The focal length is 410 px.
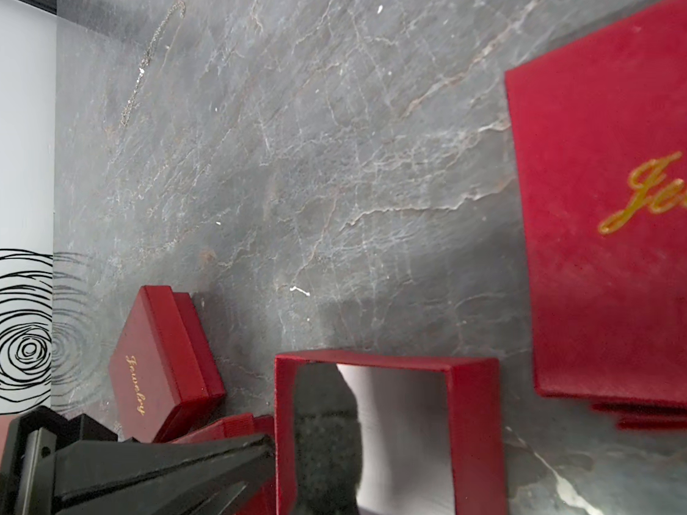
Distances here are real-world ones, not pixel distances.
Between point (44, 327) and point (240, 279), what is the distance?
591 mm

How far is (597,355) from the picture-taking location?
0.099 m

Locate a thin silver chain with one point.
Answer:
(148, 53)

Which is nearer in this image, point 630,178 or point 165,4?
point 630,178

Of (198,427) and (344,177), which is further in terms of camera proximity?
(198,427)

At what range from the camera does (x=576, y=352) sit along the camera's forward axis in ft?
0.336

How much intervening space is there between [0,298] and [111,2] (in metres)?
0.451

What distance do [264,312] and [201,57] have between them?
0.597 feet

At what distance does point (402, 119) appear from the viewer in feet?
0.555

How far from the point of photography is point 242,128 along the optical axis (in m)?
0.251

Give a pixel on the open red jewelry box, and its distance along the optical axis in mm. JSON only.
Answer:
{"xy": [477, 454], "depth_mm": 121}

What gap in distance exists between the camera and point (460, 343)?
5.75 inches

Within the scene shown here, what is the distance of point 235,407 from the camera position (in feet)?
0.789

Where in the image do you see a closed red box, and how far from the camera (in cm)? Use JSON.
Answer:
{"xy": [159, 371], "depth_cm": 23.5}

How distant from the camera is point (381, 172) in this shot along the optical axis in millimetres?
175

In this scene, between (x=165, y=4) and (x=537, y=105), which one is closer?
(x=537, y=105)

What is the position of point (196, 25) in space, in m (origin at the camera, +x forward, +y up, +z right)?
(0.299, 0.156, -0.107)

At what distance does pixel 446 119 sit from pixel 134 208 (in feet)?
1.039

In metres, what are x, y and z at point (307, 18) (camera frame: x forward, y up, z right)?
(0.213, 0.112, -0.019)

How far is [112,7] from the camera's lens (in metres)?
0.438
